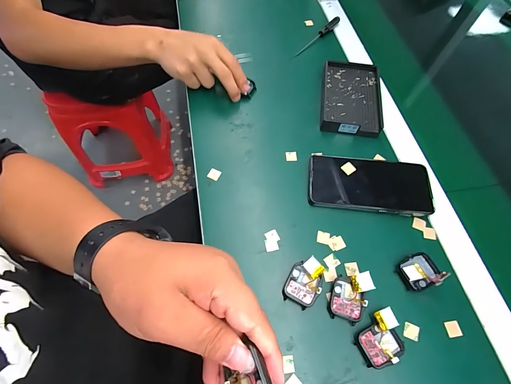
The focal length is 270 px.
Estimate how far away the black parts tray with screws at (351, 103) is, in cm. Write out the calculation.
Edges: (351, 62), (351, 134)
True span parallel to the image plane ≈ 11.8 cm
Span in pixels = 134 - 62 = 72 px
Depth = focal length · true span / span in pixels = 270 · 11.8 / 72 = 44.2 cm
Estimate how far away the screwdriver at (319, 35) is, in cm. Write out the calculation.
Edges: (296, 56), (339, 17)
True span parallel to the image plane ≈ 11.3 cm
Span in pixels = √((339 - 296)² + (56 - 17)²) = 58 px
Depth = focal length · true span / span in pixels = 270 · 11.3 / 58 = 52.6 cm
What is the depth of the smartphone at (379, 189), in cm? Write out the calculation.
Edges: (308, 179), (432, 192)
True span parallel to the image plane ≈ 17.1 cm
Span in pixels = √((432 - 308)² + (192 - 179)²) = 125 px
Depth = focal length · true span / span in pixels = 270 · 17.1 / 125 = 36.9 cm
